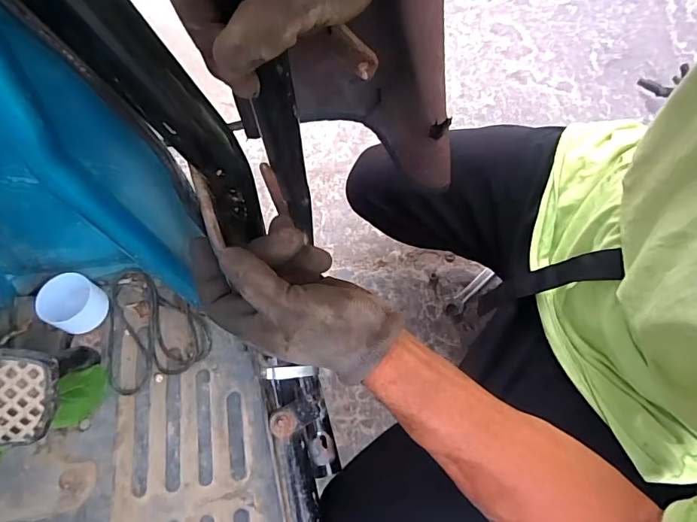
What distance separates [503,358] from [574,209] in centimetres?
19.1

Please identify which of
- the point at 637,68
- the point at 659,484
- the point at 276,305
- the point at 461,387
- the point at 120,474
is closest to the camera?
the point at 276,305

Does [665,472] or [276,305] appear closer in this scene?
[276,305]

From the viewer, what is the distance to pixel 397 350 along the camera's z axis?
311 mm

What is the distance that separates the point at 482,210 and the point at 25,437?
0.514 m

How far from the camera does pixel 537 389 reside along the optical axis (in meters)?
0.485

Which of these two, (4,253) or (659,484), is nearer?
(659,484)

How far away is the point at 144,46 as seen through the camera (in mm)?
236

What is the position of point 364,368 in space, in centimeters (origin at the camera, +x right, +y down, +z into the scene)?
(1.1, 7.1, 30.0)

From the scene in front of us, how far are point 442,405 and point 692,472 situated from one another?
27.5 centimetres

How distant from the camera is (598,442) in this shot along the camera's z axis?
0.438 m

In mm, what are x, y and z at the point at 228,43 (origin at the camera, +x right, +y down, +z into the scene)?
(-61, -110, 228)

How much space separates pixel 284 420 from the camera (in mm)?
460

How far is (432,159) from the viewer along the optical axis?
1.506 ft

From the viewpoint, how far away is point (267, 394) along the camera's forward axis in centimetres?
48.5

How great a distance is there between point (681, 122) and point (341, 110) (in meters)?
0.337

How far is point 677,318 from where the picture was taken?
0.274 m

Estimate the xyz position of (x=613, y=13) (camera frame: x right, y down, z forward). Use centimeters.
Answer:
(65.6, -61.3, 112.0)

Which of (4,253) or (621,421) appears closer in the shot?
(621,421)

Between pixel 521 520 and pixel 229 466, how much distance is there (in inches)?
11.12

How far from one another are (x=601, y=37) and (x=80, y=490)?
1322mm

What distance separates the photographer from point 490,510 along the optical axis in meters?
0.299

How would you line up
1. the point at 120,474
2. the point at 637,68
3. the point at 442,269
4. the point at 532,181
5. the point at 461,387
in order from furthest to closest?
1. the point at 637,68
2. the point at 442,269
3. the point at 532,181
4. the point at 120,474
5. the point at 461,387
